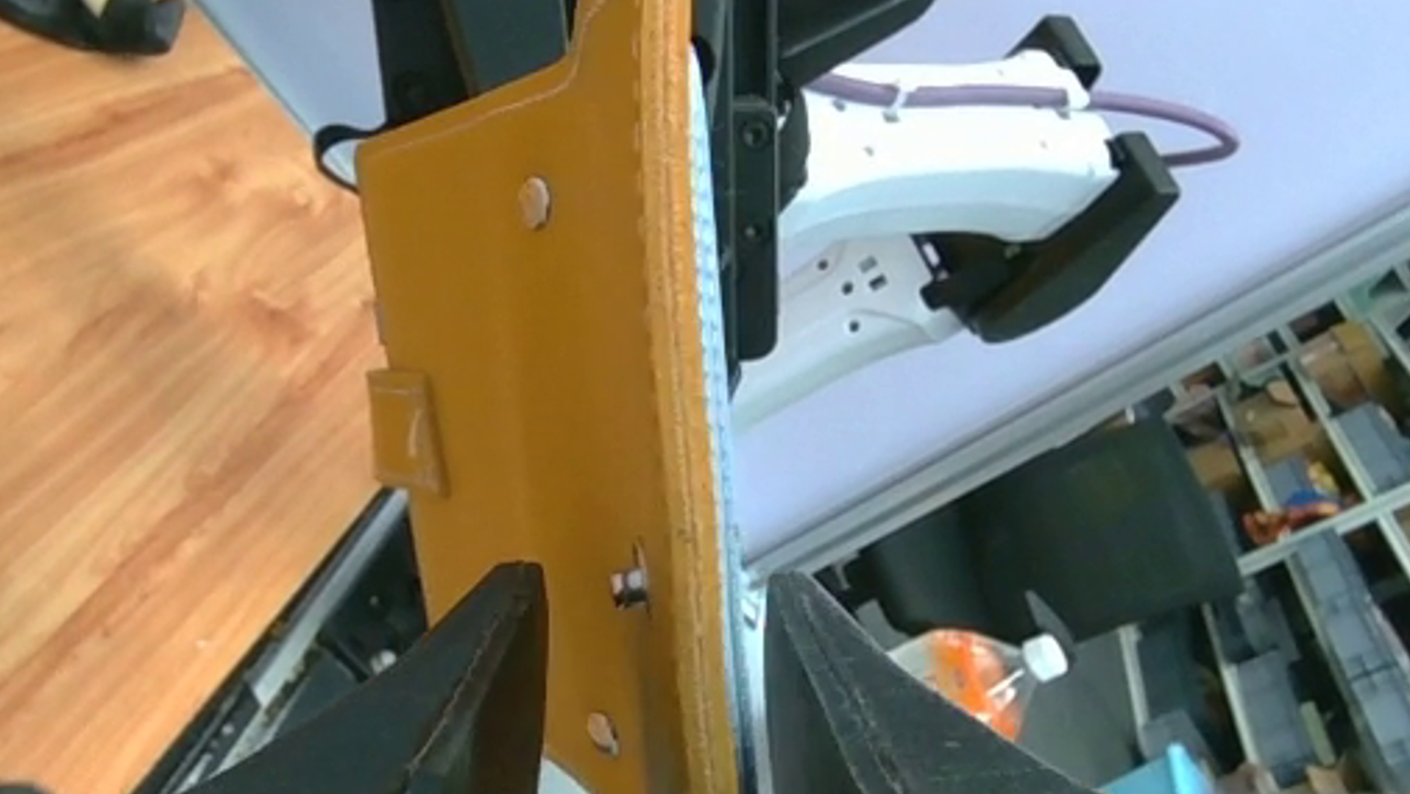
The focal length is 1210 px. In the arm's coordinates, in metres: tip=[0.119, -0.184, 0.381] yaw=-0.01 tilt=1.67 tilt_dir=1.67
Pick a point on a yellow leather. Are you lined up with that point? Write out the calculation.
Yellow leather: pixel (569, 383)
Going straight down, the gripper lands: below the image
Error right in the image: about -0.027 m
Error up in the image: about 0.002 m
Image right, in the arm's axes = (cos(yaw), sin(yaw)) = (cos(-0.01), sin(-0.01)) = (1.000, -0.010)
Image up, in the arm's axes = (-sin(yaw), cos(yaw)) = (0.010, 1.000)
Move = error right * image right + error up * image up = -0.027 * (1.000, -0.010) + 0.002 * (0.010, 1.000) = (-0.027, 0.002) m
New position = tip + move = (0.119, -0.184) + (-0.027, 0.002) = (0.092, -0.182) m
Length of the move = sqrt((-0.027)^2 + 0.002^2) = 0.027 m
Lined up (within 0.02 m)? 0.027 >= 0.02, so no
